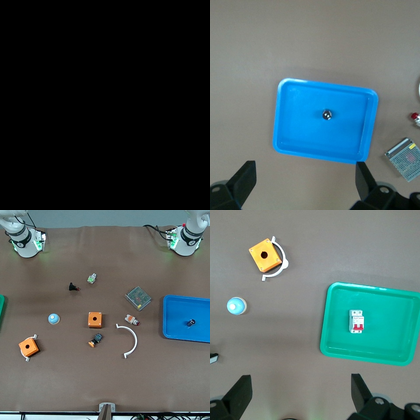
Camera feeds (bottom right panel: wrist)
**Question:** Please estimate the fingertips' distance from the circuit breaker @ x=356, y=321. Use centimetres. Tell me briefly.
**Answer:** About 41.2cm.

